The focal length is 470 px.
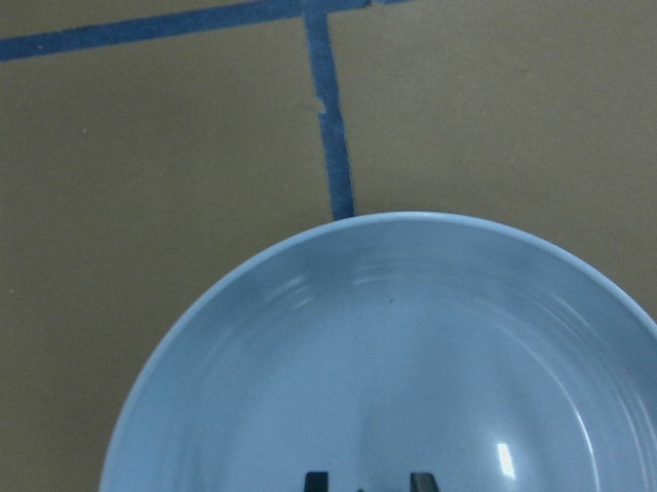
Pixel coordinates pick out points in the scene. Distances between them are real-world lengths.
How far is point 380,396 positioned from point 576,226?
10.0 centimetres

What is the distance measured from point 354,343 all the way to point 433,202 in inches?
2.46

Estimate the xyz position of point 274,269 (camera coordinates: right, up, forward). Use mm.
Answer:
(-20, -9, 173)

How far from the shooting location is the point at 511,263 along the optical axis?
0.173 meters

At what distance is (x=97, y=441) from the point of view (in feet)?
0.576

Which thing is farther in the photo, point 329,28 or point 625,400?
point 329,28

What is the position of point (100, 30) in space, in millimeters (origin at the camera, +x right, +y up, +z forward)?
(-94, 88, 194)

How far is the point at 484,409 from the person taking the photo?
17.4 cm

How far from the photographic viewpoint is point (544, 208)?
0.184 m

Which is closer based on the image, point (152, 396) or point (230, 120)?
point (152, 396)

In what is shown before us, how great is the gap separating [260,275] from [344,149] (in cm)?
6.0

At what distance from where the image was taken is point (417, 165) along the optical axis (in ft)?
0.612

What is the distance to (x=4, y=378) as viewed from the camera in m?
0.179

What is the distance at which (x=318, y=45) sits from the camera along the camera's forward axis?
0.632 ft

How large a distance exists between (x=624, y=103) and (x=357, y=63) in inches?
4.23

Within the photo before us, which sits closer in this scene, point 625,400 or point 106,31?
point 625,400

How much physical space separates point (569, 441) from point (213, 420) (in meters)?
0.129

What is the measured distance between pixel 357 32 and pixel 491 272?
0.359 feet

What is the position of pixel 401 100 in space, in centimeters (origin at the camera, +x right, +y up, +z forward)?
(2.9, 5.7, 19.0)

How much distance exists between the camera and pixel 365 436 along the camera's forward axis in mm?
173

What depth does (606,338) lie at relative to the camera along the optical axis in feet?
0.558
